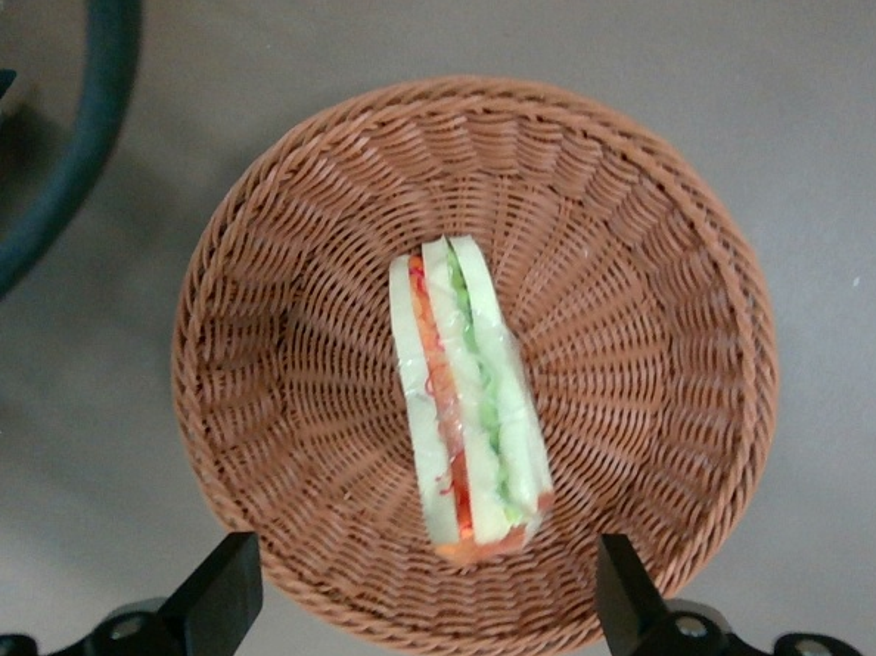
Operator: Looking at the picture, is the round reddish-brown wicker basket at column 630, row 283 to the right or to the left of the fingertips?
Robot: right
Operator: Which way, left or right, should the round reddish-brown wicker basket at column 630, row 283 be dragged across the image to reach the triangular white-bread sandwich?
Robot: left
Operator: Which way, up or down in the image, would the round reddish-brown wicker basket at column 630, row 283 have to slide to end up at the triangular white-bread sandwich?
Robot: down
